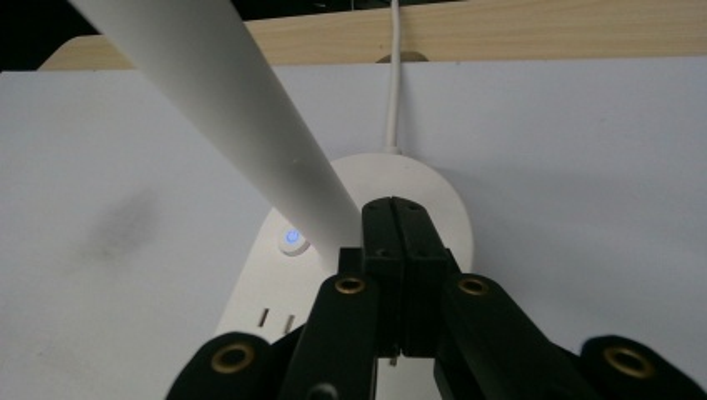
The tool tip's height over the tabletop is 6.3 cm.
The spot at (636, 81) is 0.0 cm above the tabletop.
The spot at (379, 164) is 2.7 cm above the tabletop.
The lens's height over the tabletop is 16.2 cm.
